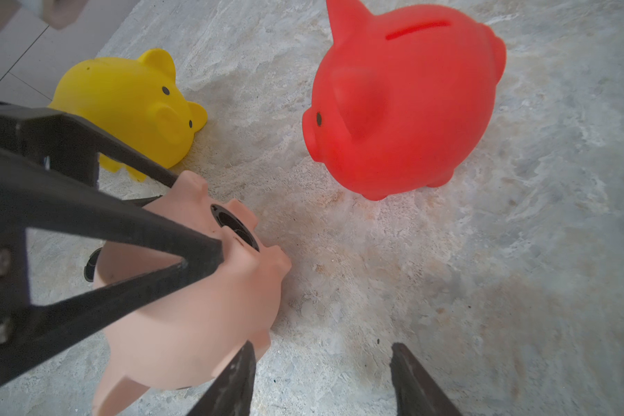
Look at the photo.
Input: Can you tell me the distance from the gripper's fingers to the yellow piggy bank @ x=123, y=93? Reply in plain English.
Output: Straight-line range from the fingertips to the yellow piggy bank @ x=123, y=93: 10.6 in.
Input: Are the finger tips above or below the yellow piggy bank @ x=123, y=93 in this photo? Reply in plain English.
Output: In the photo, the finger tips are below the yellow piggy bank @ x=123, y=93.
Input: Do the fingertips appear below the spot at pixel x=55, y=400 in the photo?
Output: No.
